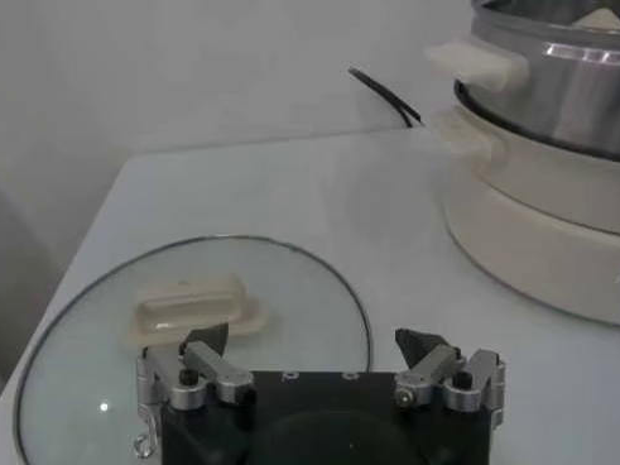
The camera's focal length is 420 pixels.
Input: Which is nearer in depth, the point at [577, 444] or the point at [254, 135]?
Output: point at [577, 444]
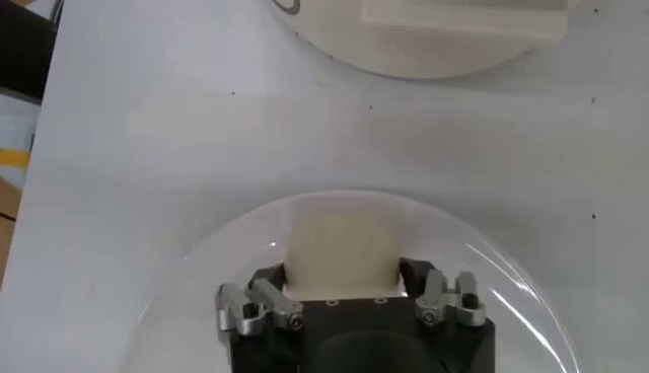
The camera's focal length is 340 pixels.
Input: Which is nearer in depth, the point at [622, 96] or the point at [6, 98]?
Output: point at [622, 96]
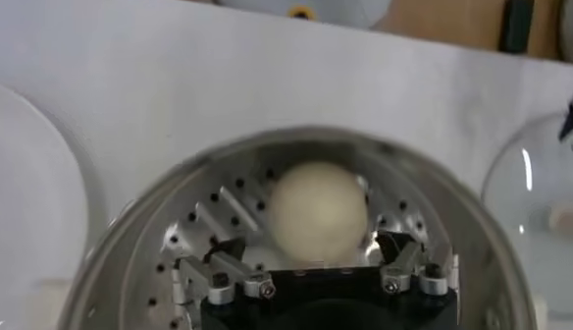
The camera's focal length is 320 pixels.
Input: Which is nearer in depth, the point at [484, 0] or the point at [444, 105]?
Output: point at [444, 105]
